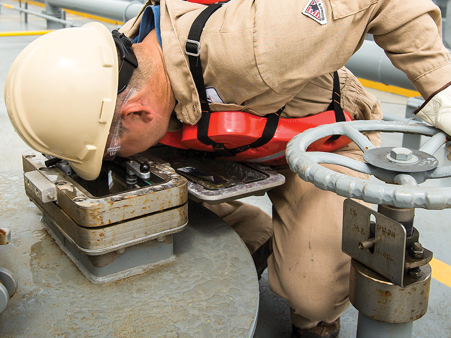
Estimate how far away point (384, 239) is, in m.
1.152
